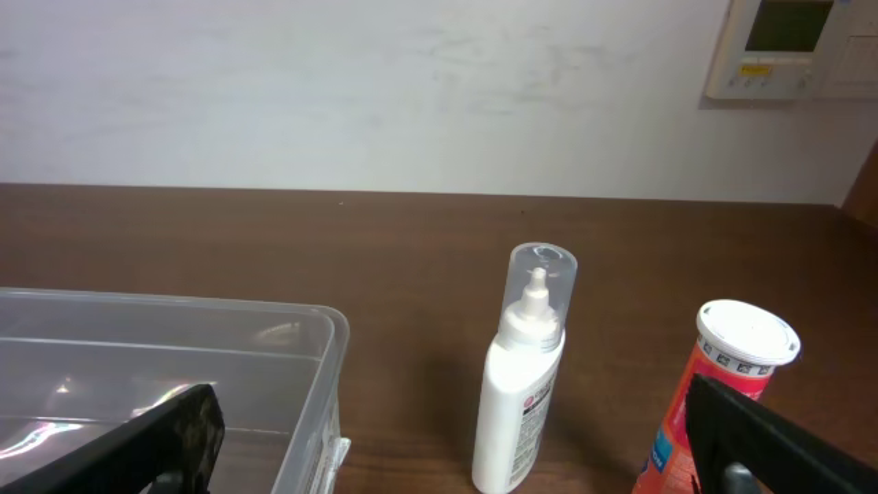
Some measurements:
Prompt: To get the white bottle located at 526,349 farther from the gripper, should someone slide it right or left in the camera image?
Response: Right.

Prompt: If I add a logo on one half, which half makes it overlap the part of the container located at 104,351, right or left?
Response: Left.

